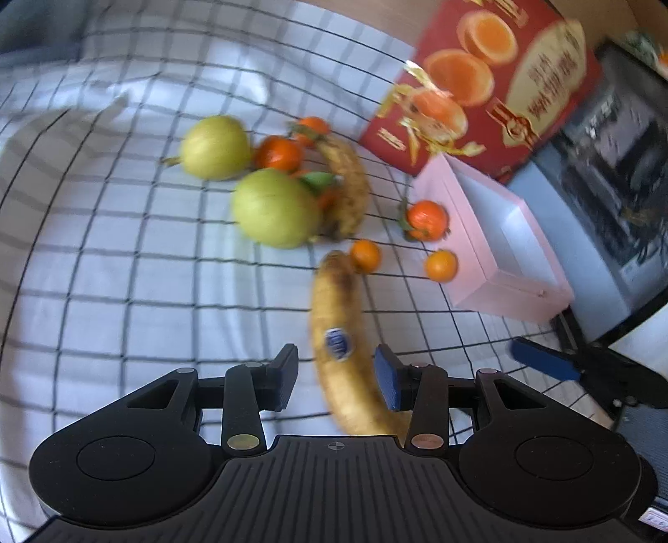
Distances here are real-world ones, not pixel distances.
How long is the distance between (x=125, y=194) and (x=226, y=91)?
167 millimetres

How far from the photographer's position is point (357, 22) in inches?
12.24

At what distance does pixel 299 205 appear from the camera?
21.6 centimetres

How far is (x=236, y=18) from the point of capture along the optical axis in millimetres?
277

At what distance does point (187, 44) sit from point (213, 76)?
56 millimetres

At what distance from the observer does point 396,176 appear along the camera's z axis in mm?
414

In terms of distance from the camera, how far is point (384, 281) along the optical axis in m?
0.283

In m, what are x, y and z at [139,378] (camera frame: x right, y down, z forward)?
(-0.115, 0.061, 0.151)

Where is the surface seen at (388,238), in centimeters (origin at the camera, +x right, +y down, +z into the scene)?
(5.7, -3.9, 32.3)

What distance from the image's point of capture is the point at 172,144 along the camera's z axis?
10.60 inches

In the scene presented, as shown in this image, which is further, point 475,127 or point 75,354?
point 475,127

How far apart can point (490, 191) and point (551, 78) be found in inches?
8.05

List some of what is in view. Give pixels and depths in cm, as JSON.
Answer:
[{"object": "red gift box", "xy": [493, 84], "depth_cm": 30.6}, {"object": "spotted banana", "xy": [338, 318], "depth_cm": 19.5}, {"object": "open pink box", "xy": [493, 288], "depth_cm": 27.6}, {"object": "checked cloth", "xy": [125, 293], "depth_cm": 17.5}]

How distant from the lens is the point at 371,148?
1.376 ft

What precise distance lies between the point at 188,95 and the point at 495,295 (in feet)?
1.269

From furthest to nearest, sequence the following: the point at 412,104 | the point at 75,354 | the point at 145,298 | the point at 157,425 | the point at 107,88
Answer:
1. the point at 412,104
2. the point at 107,88
3. the point at 145,298
4. the point at 75,354
5. the point at 157,425

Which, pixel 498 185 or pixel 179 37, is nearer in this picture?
pixel 179 37

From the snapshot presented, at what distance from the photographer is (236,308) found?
0.677 ft
